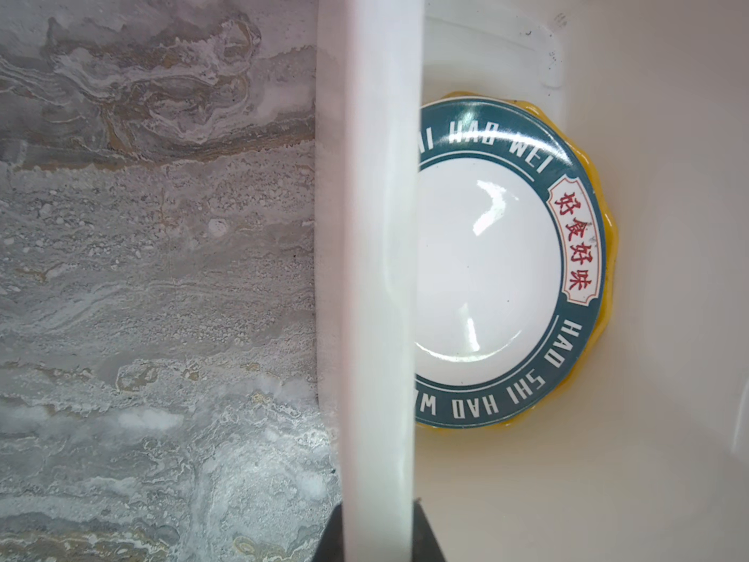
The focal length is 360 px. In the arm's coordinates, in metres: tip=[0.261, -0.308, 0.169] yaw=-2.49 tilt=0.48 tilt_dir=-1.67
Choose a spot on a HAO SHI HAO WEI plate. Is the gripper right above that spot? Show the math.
HAO SHI HAO WEI plate: at (516, 233)
Going straight down, the gripper lands at: (299, 368)
Offset right in the picture ~ 0.132 m
Offset up in the picture ~ 0.082 m
Picture right, in the arm's axes = (cos(yaw), sin(yaw)) = (cos(-2.49), sin(-2.49)) = (-0.795, -0.606)
Picture up, in the arm's axes = (-sin(yaw), cos(yaw)) = (0.606, -0.795)
Move = offset right * picture right + offset up * picture up = 0.132 * (-0.795, -0.606) + 0.082 * (0.606, -0.795) = (-0.055, -0.145) m
Goal = tip + move = (0.261, -0.308) + (-0.055, -0.145) = (0.206, -0.453) m
Length of the move = sqrt((-0.055)**2 + (-0.145)**2) = 0.155 m
Lined up (within 0.02 m)? 0.155 >= 0.02, so no
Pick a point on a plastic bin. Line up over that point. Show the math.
Plastic bin: at (741, 378)
Going straight down, the gripper lands at: (299, 368)
Offset right in the picture ~ 0.209 m
Offset up in the picture ~ 0.008 m (measured parallel to the ground, though from here the point appears below the landing spot)
Picture right, in the arm's axes = (cos(yaw), sin(yaw)) = (cos(-2.49), sin(-2.49)) = (-0.795, -0.606)
Picture up, in the arm's axes = (-sin(yaw), cos(yaw)) = (0.606, -0.795)
Move = offset right * picture right + offset up * picture up = 0.209 * (-0.795, -0.606) + 0.008 * (0.606, -0.795) = (-0.161, -0.133) m
Goal = tip + move = (0.261, -0.308) + (-0.161, -0.133) = (0.100, -0.441) m
Length of the move = sqrt((-0.161)**2 + (-0.133)**2) = 0.209 m
Lined up before moving (within 0.02 m)? 0.209 >= 0.02, so no
